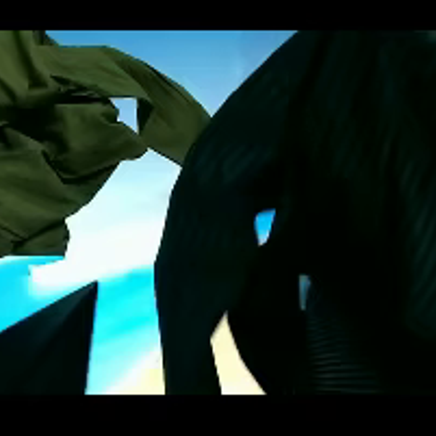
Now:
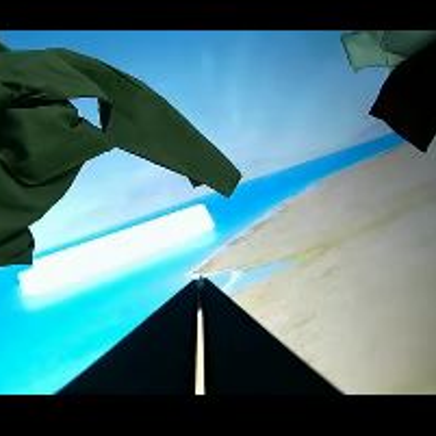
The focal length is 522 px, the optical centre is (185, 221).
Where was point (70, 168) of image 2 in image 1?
[106, 166]
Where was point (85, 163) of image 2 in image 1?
[120, 163]
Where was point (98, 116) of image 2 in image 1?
[136, 117]
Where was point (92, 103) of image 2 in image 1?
[131, 103]
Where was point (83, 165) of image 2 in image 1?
[118, 165]
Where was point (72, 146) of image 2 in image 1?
[111, 144]
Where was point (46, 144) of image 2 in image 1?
[87, 140]
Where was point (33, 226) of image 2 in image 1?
[68, 219]
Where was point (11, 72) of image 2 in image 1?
[61, 68]
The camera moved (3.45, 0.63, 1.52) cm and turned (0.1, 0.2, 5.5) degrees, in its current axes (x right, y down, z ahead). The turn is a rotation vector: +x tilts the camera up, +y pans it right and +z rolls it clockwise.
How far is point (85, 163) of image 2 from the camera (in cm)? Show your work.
Match in image 1: (120, 163)
Lens distortion: small
Without the rotation = (120, 163) rotated by (-0.1, -0.2, -5.5) degrees = (113, 170)
Disparity in x = 113 - 85 = 28 px
Pixels from centre = 113 - 185 = -72 px
Depth = (focal length * move right - pixels from centre * move ahead) / disparity = (522 * 3.45 - (-72) * 1.52) / 28 = (1800.9 - (-109.44)) / 28 = 1910.34 / 28 = 68.2 cm
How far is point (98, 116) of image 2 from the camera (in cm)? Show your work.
Match in image 1: (136, 117)
Lens distortion: small
Without the rotation = (136, 117) rotated by (-0.1, -0.2, -5.5) degrees = (124, 123)
Disparity in x = 124 - 98 = 26 px
Pixels from centre = 124 - 185 = -61 px
Depth = (focal length * move right - pixels from centre * move ahead) / disparity = (522 * 3.45 - (-61) * 1.52) / 26 = (1800.9 - (-92.72)) / 26 = 1893.62 / 26 = 72.8 cm
